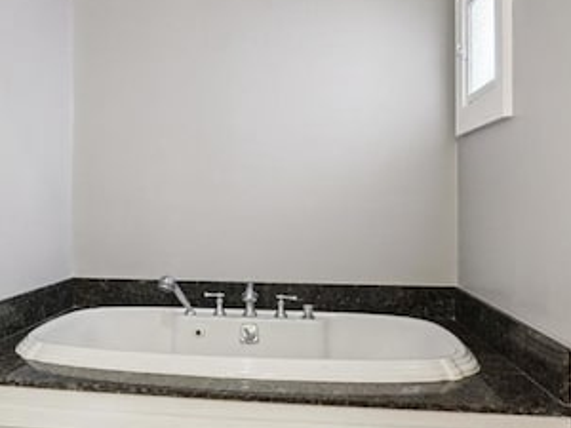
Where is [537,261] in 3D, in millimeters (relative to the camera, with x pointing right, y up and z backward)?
(724, -141, -2116)

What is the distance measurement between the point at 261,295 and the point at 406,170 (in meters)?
0.85

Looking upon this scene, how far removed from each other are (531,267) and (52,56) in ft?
6.90

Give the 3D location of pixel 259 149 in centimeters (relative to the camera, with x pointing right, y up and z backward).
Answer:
(-13, 29, -311)

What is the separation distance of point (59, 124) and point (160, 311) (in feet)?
3.19

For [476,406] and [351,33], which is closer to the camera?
[476,406]

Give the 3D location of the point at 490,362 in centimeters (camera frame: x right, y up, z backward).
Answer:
(65, -48, -231)

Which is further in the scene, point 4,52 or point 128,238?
point 128,238

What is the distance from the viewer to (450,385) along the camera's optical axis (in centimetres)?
205

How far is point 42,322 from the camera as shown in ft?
8.97

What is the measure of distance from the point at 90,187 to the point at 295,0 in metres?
1.27

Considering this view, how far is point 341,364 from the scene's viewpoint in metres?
2.10

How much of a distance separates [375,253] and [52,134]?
5.07 ft

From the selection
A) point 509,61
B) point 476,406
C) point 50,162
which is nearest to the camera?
point 476,406

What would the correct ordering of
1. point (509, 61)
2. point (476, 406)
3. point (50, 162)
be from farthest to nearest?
point (50, 162) > point (509, 61) > point (476, 406)

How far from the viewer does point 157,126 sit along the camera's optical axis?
3120 millimetres

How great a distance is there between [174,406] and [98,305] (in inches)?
51.6

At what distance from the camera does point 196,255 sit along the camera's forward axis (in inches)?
123

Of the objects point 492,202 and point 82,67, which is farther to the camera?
point 82,67

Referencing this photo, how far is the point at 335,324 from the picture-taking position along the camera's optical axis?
9.67 feet

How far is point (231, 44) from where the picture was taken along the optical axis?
3.10 m

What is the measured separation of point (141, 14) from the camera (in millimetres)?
3111

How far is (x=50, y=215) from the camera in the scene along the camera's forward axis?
2.88m
